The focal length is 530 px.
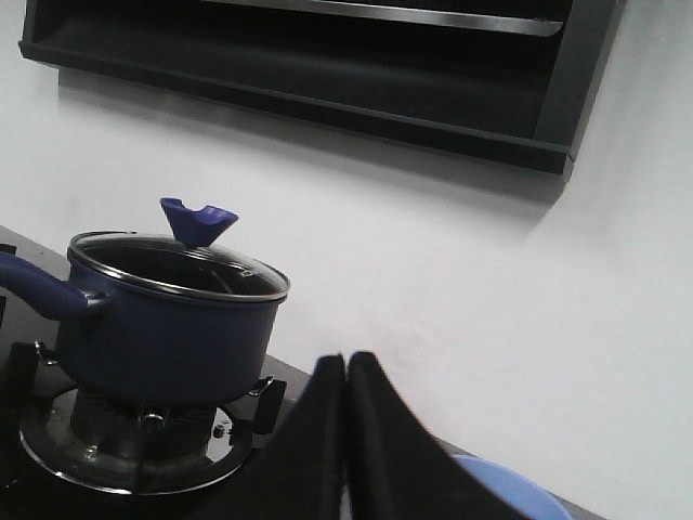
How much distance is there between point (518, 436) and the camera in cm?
55.7

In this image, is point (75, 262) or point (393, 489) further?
point (75, 262)

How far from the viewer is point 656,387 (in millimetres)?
494

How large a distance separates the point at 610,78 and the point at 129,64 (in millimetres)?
620

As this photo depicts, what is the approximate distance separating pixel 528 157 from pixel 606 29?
0.398 feet

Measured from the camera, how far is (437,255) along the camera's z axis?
1.974 feet

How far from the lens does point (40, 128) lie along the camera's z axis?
38.36 inches

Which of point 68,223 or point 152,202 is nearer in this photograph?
point 152,202

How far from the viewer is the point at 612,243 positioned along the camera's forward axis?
514 millimetres

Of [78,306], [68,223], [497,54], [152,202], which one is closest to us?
[78,306]

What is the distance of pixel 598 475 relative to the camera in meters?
0.52

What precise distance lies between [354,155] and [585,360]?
13.60 inches

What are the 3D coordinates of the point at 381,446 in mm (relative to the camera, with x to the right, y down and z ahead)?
(4, 27, 73)

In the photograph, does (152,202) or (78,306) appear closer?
(78,306)

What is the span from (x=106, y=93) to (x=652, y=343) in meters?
0.86

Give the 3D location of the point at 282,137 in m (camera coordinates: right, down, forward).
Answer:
(-0.093, -0.150, 0.712)

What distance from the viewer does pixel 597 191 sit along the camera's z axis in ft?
1.71

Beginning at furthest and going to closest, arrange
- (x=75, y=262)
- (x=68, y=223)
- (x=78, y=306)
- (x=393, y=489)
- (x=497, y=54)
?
(x=68, y=223) → (x=497, y=54) → (x=75, y=262) → (x=78, y=306) → (x=393, y=489)

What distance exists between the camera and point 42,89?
38.40 inches

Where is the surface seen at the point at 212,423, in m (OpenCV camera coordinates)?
(-0.114, 0.144, 0.440)

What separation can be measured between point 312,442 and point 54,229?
1.02 metres

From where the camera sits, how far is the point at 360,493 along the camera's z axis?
78 millimetres

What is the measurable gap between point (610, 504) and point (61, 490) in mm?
475
